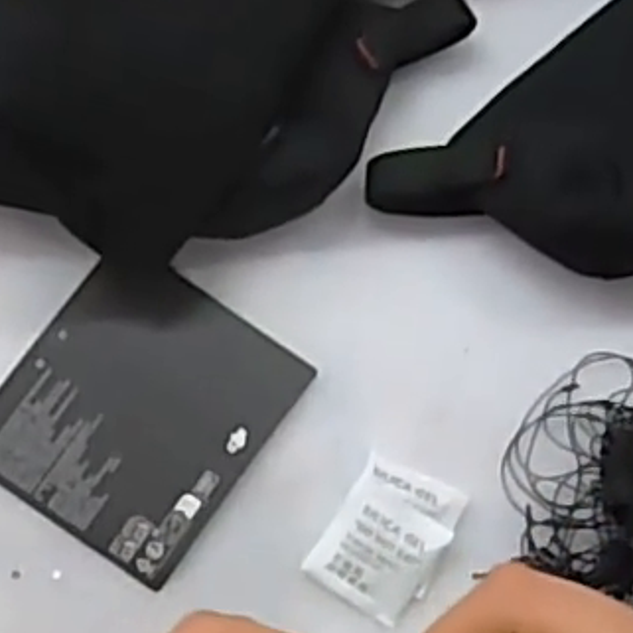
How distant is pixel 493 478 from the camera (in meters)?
0.41

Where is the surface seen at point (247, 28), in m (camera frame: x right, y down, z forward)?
(-0.023, -0.098, 0.403)

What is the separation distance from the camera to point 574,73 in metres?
0.42

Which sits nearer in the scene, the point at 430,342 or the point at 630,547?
the point at 630,547

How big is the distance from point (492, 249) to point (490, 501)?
0.10 m

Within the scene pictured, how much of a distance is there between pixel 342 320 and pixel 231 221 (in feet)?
0.18

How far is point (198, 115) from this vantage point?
0.40 meters

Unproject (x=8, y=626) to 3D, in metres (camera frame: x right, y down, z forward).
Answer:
(-0.108, 0.110, 0.401)

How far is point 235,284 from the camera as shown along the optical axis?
42.3cm

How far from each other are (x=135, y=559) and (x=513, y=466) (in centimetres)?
14.1

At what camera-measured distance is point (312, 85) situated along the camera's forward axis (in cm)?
41.4

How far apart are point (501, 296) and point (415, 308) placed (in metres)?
0.03

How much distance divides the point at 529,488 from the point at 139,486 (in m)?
0.14

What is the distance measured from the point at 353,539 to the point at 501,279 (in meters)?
0.12

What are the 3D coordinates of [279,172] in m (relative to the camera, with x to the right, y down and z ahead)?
(-0.013, -0.051, 0.412)

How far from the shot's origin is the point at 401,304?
42.5 centimetres

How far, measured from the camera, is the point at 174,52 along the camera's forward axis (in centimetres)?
39.8

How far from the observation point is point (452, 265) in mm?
429

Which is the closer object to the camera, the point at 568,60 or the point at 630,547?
the point at 630,547

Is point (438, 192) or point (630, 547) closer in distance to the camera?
point (630, 547)

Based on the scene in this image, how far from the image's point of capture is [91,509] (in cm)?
40.7
